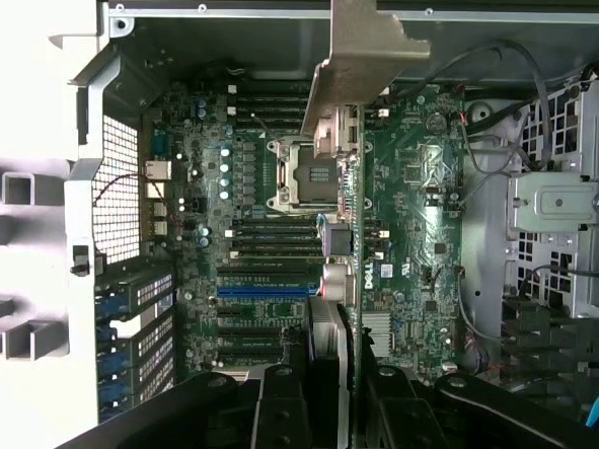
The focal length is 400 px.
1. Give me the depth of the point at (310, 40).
0.293 metres
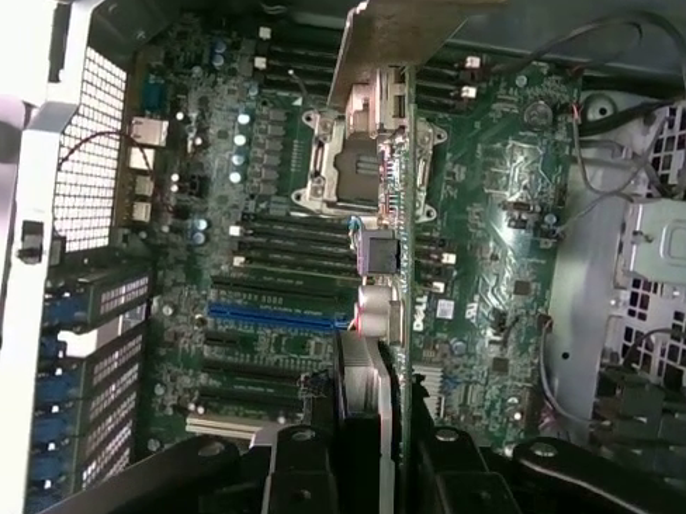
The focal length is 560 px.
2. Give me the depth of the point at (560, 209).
0.398 metres
